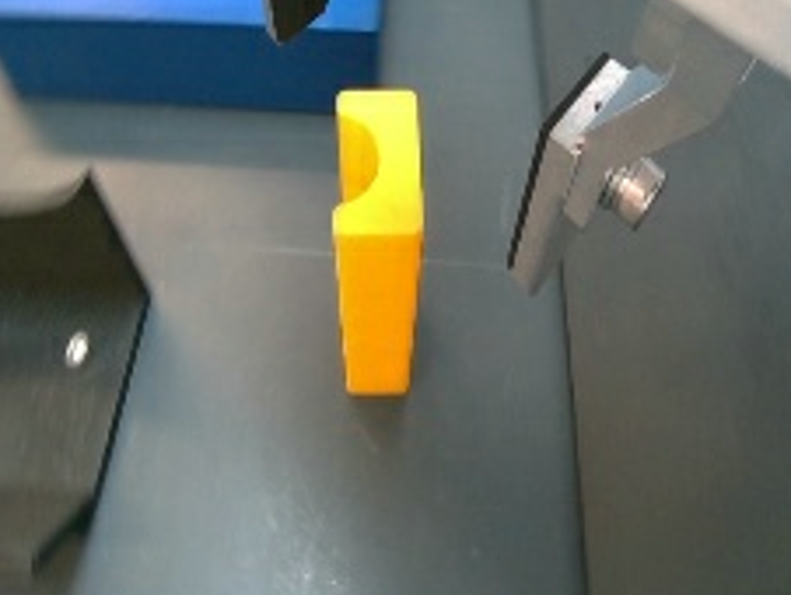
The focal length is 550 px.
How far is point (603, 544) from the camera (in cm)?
21.3
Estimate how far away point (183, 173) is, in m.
0.311
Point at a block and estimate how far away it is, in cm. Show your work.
Position in the image: (376, 225)
Edge pixels: (337, 243), (421, 243)
Apparent span = 421 − 337 = 84 px
Physical span ≈ 2.7 cm
Depth = focal length × physical span / apparent span = 550 × 2.7 / 84 = 17.7 cm
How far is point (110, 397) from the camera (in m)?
0.247
